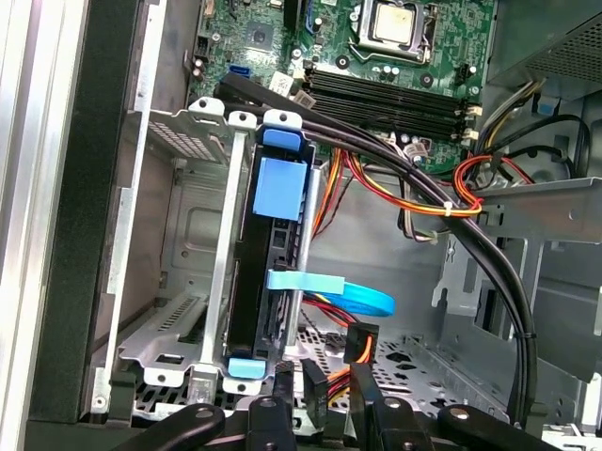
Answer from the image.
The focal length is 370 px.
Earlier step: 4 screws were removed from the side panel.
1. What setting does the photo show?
It shows the inside of an open metal computer case.
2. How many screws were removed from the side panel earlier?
4 screws
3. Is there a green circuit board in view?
Yes, a green circuit board is in view.
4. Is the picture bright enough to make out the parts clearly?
Yes, the picture is well lit and the parts are easy to make out.
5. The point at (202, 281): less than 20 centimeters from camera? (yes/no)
No.
